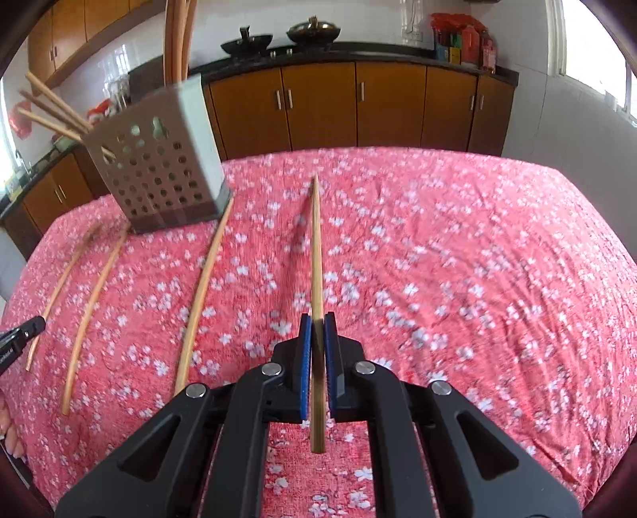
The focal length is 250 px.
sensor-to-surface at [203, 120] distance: 187 mm.
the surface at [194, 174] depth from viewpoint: 201 mm.
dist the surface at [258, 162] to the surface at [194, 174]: 138 mm.
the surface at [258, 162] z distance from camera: 323 mm.
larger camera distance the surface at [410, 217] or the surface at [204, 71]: The surface at [204, 71].
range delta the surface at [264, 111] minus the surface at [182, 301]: 942 mm.
